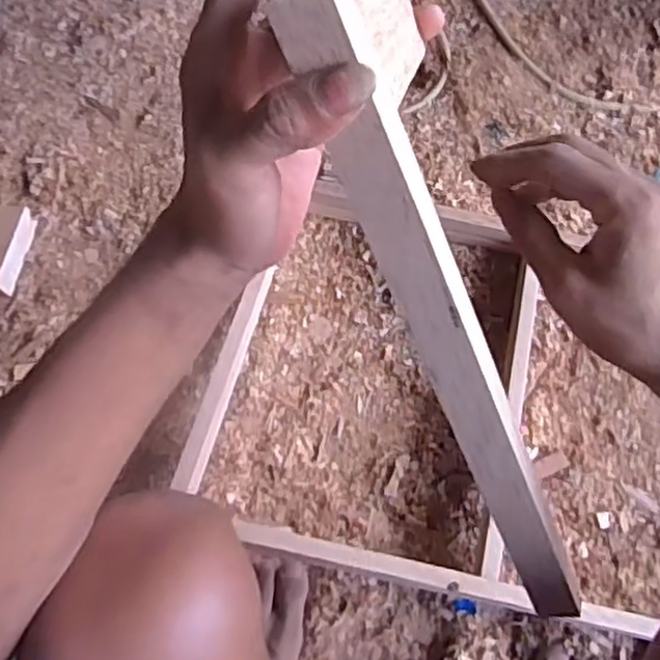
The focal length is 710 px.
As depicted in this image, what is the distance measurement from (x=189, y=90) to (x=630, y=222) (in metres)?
0.187

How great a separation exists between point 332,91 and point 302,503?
58.6 centimetres

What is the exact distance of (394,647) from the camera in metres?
0.713

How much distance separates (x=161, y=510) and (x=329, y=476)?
423 millimetres

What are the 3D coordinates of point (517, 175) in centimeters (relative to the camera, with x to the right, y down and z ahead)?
(8.7, -7.2, 31.4)

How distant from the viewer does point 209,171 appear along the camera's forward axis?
0.802ft

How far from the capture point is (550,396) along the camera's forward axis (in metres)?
0.766

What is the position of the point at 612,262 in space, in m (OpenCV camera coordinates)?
(0.121, -0.030, 0.290)

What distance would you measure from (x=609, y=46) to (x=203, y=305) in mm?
805

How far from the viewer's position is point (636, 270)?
28.9 cm

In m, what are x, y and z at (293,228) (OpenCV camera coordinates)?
(-0.015, -0.047, 0.319)

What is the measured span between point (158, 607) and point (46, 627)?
4.4cm

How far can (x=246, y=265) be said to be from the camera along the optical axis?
0.960ft

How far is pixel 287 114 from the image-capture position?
22.6 cm

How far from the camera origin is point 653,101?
85.4 centimetres

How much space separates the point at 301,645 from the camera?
0.711 m

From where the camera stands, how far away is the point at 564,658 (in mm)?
673
